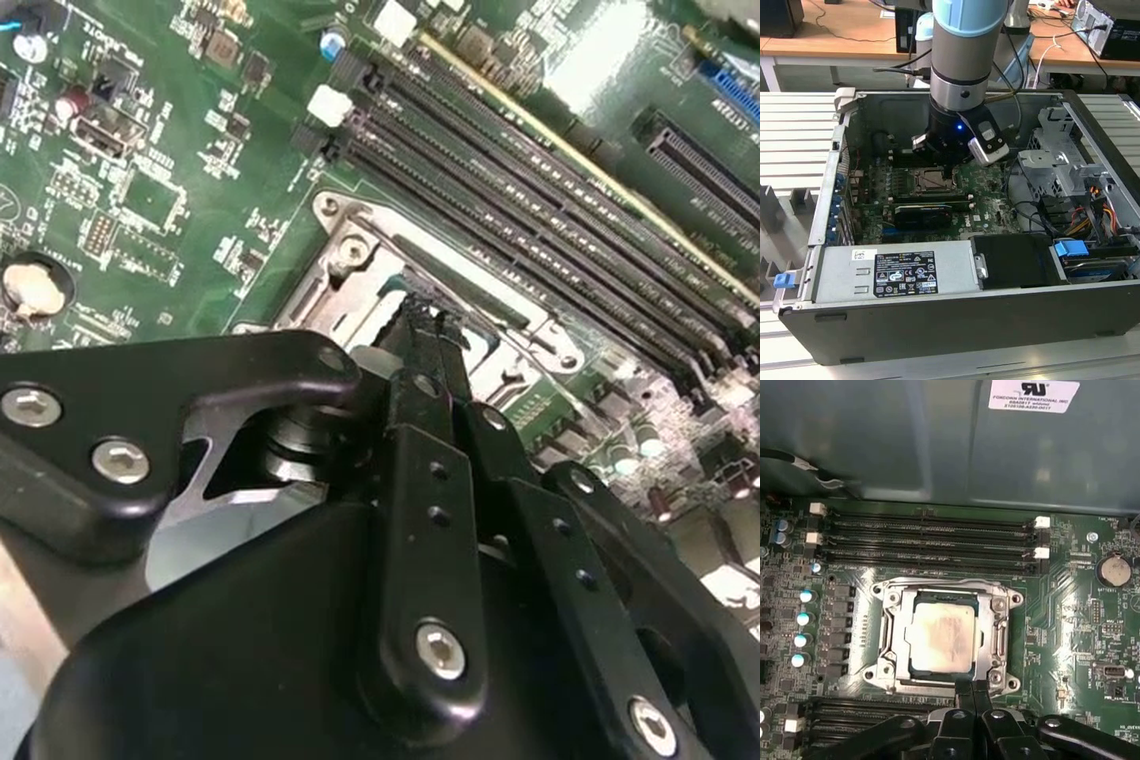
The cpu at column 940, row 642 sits 20 centimeters from the camera.
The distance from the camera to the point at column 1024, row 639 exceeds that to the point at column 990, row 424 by 8 centimeters.
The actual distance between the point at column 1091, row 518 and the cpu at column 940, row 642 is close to 14 centimeters.
